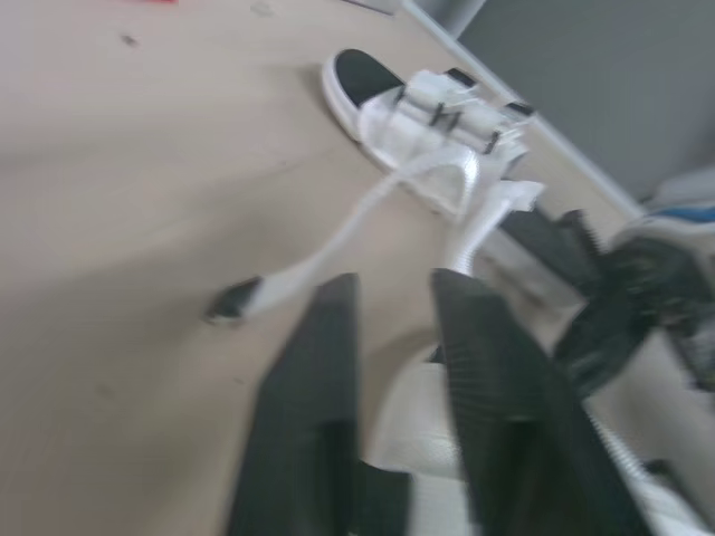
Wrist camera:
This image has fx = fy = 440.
The distance between the camera and pixel (642, 331) comes out to 22.9 centimetres.
A string stretched from pixel (459, 83) to pixel (312, 133) would measure 12.2 centimetres.
Between pixel (327, 183) and pixel (459, 83), the greater distance from the camera belongs to pixel (459, 83).
The distance between the lens and pixel (390, 155) is 29.6 centimetres.
The camera sees pixel (139, 246) at a depth of 15.9 centimetres.
Of pixel (312, 133) and pixel (569, 327), the one farther from the camera is pixel (312, 133).
